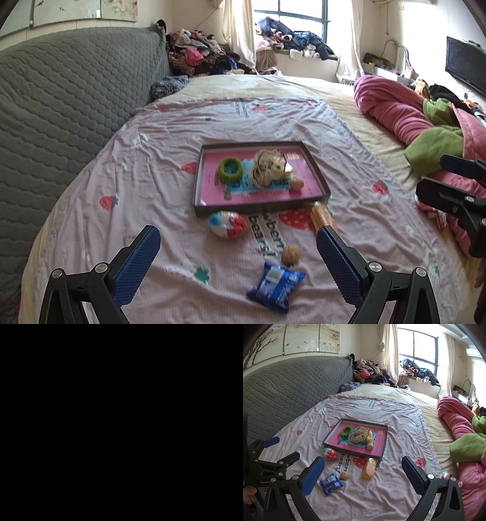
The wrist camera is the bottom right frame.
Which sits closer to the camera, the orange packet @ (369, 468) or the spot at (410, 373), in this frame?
the orange packet @ (369, 468)
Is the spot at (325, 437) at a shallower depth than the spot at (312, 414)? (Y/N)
Y
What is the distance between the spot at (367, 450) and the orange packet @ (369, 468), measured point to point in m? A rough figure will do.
0.11 metres
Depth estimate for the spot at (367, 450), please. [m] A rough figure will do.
0.43 metres
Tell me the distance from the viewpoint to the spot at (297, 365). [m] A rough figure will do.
0.56 metres
